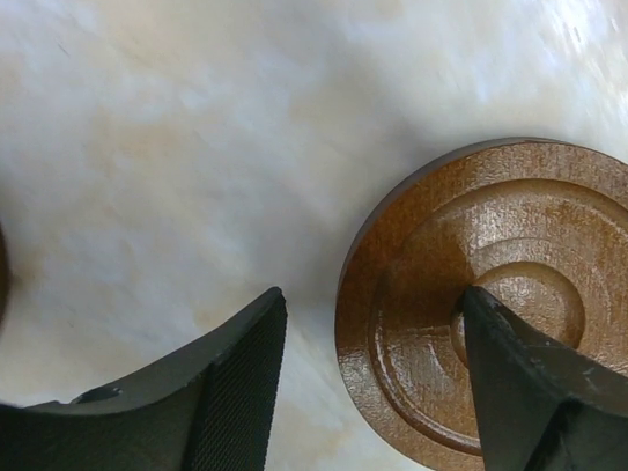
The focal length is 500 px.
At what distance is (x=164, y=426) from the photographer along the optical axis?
66 millimetres

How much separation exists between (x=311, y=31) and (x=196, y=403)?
9.9 cm

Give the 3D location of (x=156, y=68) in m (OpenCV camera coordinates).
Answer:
(-0.042, -0.045, 0.140)

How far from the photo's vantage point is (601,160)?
0.128 m

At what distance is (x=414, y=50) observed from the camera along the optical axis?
0.133 m

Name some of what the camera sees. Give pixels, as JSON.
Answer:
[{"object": "back dark coaster", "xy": [518, 306]}]

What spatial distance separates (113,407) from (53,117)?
10.7 cm

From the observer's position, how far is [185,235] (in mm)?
152

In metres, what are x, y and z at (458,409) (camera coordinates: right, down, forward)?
(0.045, 0.054, 0.151)

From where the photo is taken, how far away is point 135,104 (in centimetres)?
14.3

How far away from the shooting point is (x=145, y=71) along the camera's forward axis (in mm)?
140

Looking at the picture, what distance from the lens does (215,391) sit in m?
0.085

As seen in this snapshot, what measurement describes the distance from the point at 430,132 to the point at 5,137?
11.8cm

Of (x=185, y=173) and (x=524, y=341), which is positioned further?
(x=185, y=173)

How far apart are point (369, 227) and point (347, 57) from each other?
0.153 feet

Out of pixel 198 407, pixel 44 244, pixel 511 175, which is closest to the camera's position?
pixel 198 407

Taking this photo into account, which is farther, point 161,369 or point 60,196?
point 60,196

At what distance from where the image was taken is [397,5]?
13.0cm
